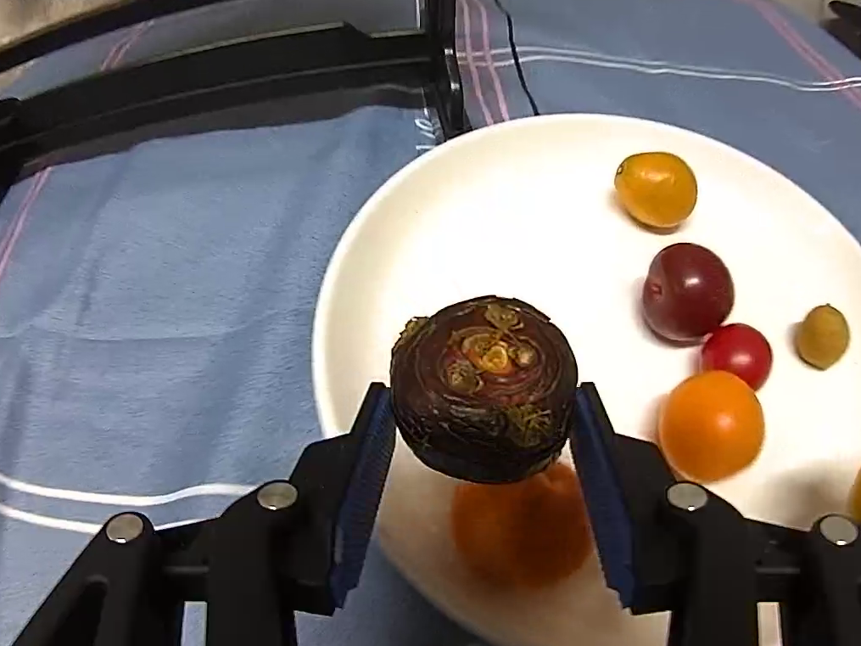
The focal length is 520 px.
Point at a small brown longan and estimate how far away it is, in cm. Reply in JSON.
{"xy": [821, 335], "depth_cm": 19.0}
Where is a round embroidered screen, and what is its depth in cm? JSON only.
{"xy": [166, 85], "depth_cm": 25.9}
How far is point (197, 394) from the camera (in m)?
0.19
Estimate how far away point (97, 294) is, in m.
0.21
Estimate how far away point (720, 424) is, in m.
0.15
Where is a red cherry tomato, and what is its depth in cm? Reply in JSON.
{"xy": [736, 356], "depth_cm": 17.5}
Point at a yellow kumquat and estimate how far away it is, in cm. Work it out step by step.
Position in the image: (656, 189)
Endpoints: (655, 151), (655, 232)
Size in pixels = 232 - 151 = 81 px
Physical size ≈ 3.9 cm
Depth = focal length * physical size / size in pixels = 520 * 3.9 / 81 = 25.0 cm
